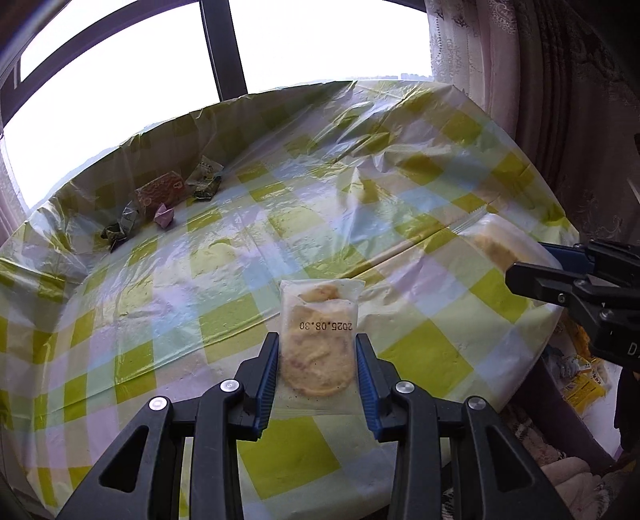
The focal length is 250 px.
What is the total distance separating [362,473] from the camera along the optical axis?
0.361 ft

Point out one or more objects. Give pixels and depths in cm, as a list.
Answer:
- cookie packet (320, 340): 10.6 cm

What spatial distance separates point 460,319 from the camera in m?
0.173

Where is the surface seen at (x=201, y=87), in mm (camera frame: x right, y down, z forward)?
(-318, -519, 477)

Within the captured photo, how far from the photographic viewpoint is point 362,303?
19.9 cm

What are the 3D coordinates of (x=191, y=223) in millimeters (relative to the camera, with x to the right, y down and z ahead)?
(-196, -83, 348)

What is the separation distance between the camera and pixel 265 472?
0.380 ft

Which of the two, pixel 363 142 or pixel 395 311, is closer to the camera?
pixel 395 311

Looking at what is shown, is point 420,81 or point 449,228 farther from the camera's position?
point 420,81

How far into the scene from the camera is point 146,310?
0.746 feet

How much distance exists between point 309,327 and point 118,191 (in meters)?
0.537

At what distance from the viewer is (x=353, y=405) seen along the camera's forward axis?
0.101 metres

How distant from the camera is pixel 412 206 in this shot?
0.290 meters

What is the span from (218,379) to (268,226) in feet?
0.636

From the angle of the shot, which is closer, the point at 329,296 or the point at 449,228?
the point at 329,296

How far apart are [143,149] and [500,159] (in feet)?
2.179

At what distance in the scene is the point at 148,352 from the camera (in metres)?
0.188

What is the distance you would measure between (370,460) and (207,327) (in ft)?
0.554
